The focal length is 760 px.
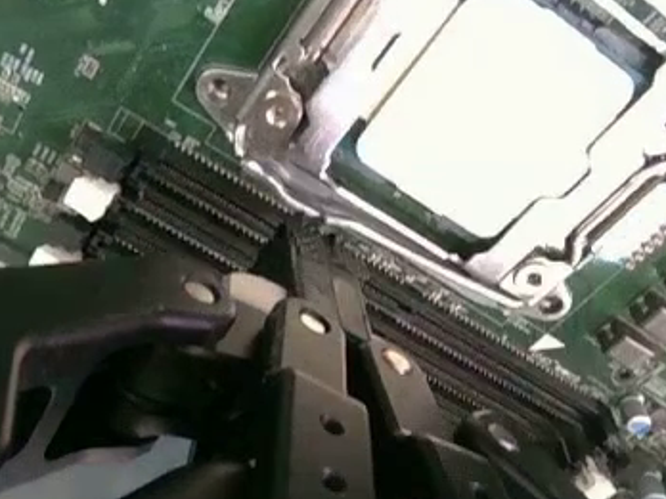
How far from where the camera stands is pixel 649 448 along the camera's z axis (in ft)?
0.70

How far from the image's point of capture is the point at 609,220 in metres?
0.17

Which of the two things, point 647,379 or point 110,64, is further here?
point 647,379

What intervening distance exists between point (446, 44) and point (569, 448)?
0.12m

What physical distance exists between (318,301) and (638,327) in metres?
0.10

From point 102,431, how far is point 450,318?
10.8cm

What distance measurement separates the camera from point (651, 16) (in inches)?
5.99

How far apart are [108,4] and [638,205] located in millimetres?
117

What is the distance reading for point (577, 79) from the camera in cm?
15.2

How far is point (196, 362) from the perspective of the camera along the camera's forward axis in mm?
106

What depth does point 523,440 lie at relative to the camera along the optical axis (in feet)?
0.40

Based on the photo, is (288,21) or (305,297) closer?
(305,297)

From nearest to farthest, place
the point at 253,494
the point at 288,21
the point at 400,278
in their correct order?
1. the point at 253,494
2. the point at 288,21
3. the point at 400,278

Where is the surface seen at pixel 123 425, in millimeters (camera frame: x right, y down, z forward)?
(-29, 25, 102)

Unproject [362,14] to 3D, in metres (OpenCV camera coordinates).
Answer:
(0.005, -0.044, 0.147)

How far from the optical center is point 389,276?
0.18 m

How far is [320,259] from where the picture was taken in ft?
0.48

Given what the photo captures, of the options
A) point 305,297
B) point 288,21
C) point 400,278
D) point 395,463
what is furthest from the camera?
point 400,278

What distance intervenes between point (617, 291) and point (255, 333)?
0.346ft

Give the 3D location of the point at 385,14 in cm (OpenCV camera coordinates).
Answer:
(0.9, -4.3, 14.6)

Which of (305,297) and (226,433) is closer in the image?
(226,433)

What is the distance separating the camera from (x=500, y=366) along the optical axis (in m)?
0.20
